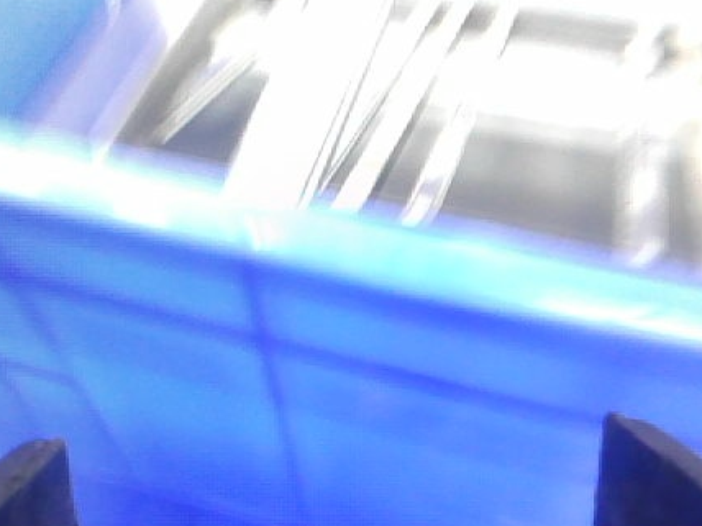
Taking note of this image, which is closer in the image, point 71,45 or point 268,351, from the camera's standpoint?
point 268,351

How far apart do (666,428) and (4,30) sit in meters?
0.333

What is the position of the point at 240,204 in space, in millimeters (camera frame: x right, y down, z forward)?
(-24, -13, 173)

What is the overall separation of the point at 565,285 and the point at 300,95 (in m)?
0.315

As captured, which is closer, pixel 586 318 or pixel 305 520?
pixel 586 318

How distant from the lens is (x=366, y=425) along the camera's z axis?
0.211m

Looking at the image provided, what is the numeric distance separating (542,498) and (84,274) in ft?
0.429

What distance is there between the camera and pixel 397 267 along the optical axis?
0.163m

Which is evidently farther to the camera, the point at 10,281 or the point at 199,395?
the point at 199,395

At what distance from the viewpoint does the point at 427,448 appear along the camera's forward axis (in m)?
0.211

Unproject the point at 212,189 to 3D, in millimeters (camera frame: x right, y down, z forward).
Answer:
(-30, -16, 176)

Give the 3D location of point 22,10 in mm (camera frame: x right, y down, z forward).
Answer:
(-157, -120, 383)

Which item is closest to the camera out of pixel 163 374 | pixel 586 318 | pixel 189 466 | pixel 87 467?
pixel 586 318

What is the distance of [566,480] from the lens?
20.4 centimetres

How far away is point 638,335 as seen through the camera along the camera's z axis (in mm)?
155

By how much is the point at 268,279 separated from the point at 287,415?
0.061 metres

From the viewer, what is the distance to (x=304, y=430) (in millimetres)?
223

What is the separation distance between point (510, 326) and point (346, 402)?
0.188ft

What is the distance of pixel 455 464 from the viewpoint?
8.41 inches

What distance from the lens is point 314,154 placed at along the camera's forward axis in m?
0.424

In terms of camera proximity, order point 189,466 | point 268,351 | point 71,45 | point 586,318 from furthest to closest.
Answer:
point 71,45 > point 189,466 > point 268,351 > point 586,318

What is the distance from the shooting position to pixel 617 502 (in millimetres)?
111

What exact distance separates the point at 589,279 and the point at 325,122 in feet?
0.972
